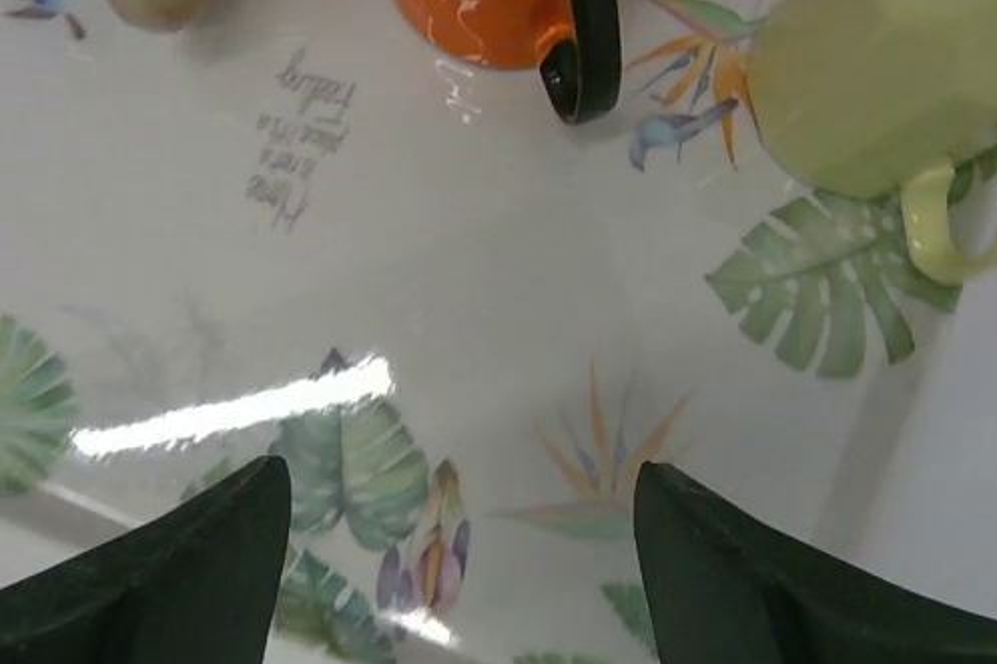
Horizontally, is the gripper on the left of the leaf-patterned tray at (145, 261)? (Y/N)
N.
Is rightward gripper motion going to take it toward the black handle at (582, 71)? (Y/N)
Y.
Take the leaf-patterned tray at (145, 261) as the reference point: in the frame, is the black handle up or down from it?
Up.
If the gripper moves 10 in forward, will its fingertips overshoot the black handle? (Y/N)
Y.
